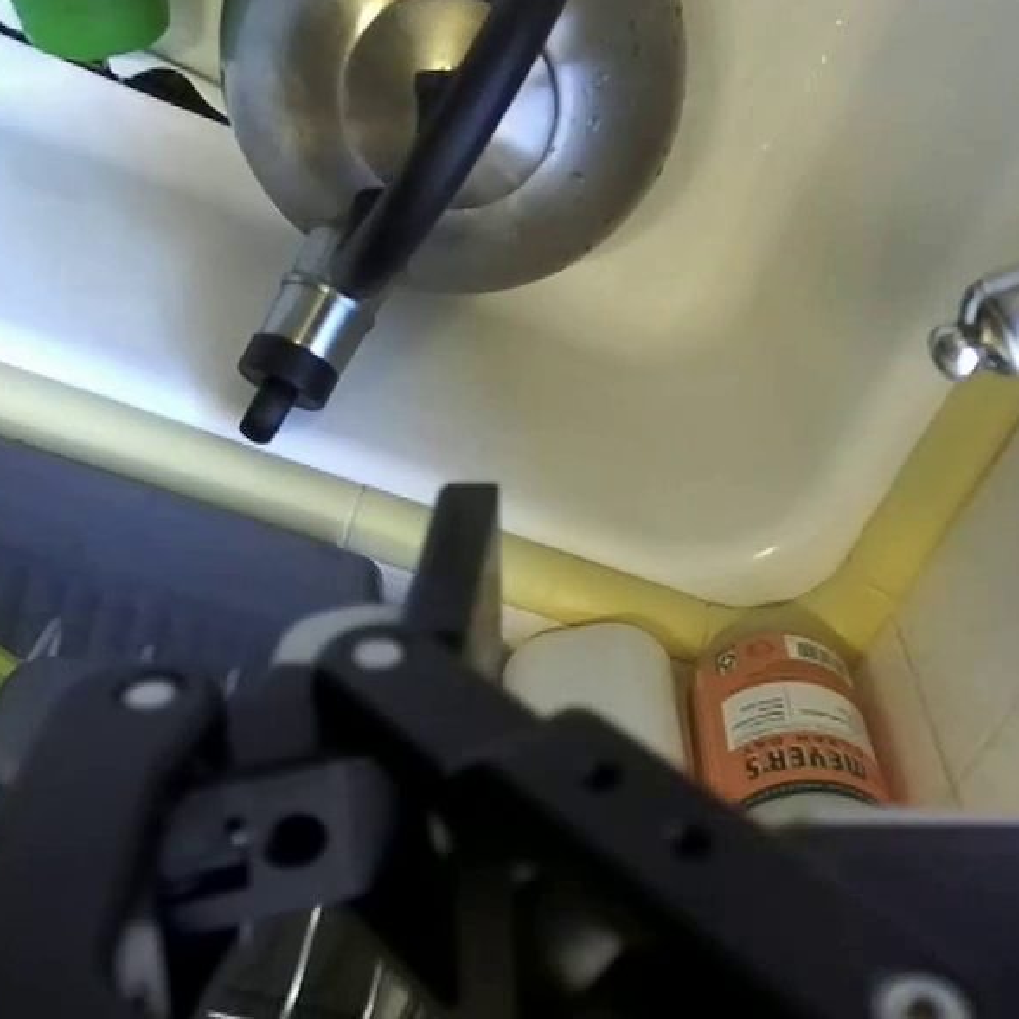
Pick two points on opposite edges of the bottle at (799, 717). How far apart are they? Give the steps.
Actual size ≈ 6.5 cm
Edge pixels: (689, 735), (861, 707)
Apparent size = sqrt((861 - 689)^2 + (735 - 707)^2) = 174 px
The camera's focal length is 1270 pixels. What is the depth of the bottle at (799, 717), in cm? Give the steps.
Depth = focal length * actual size / apparent size = 1270 * 6.5 / 174 = 47.4 cm
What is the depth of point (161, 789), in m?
0.10
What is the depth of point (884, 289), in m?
0.52
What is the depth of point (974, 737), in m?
0.44
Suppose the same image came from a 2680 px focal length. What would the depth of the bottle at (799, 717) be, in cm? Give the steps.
Depth = focal length * actual size / apparent size = 2680 * 6.5 / 174 = 100.1 cm
